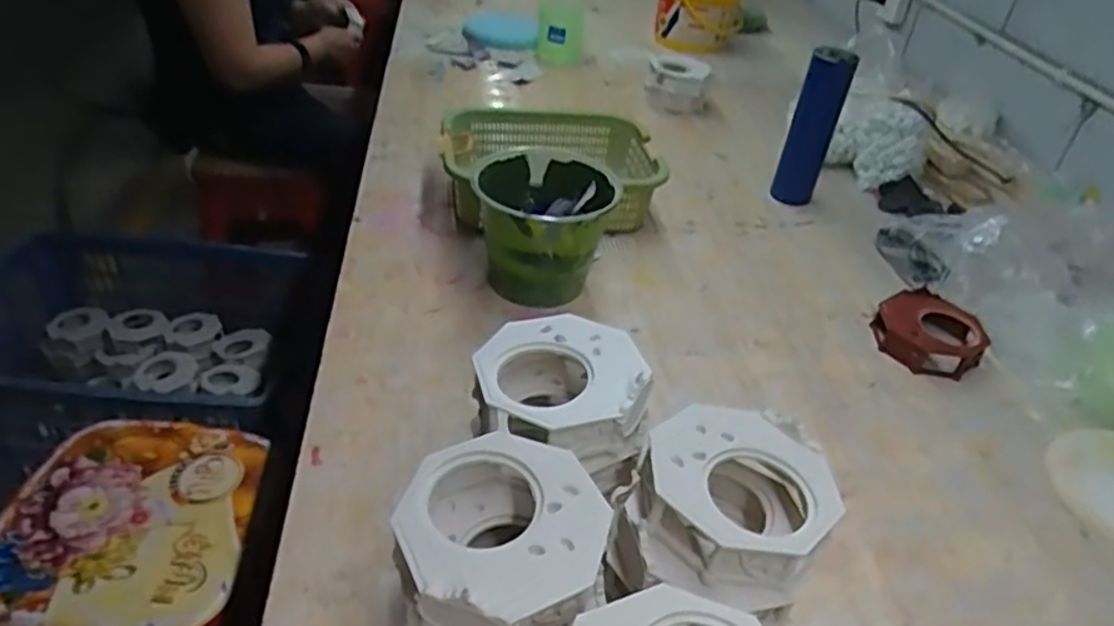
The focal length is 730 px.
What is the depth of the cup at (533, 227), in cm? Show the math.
Edges: (543, 146), (543, 307)
Real size: about 18.9 cm
Apparent size = 307 - 146 = 161 px
Depth = focal length * real size / apparent size = 730 * 18.9 / 161 = 85.7 cm
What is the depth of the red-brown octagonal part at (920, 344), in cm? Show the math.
Edges: (878, 306), (979, 363)
Real size: about 13.6 cm
Apparent size = sqrt((979 - 878)^2 + (363 - 306)^2) = 116 px
Depth = focal length * real size / apparent size = 730 * 13.6 / 116 = 85.6 cm
